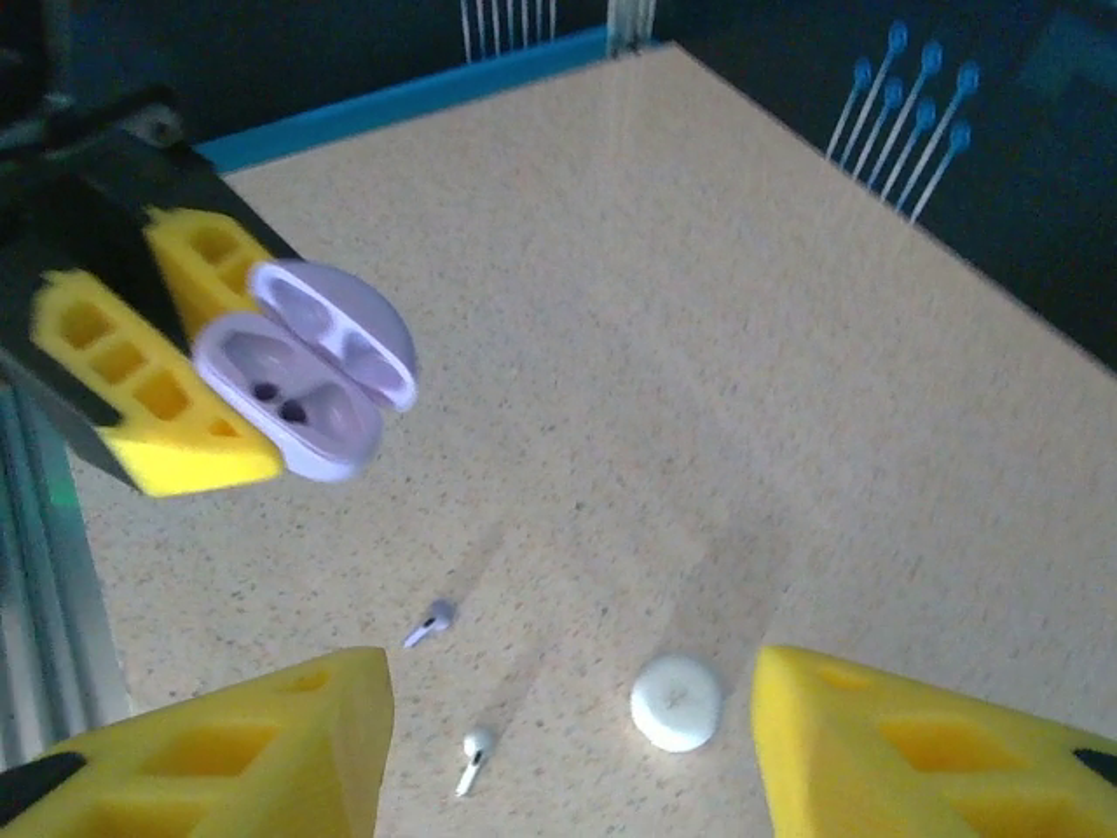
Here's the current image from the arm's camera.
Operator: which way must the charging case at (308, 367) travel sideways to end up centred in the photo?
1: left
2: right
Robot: 2
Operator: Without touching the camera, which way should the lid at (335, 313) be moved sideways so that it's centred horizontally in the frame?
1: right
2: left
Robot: 1
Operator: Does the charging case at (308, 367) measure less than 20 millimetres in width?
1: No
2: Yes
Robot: 1
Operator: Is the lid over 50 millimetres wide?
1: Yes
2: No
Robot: 2
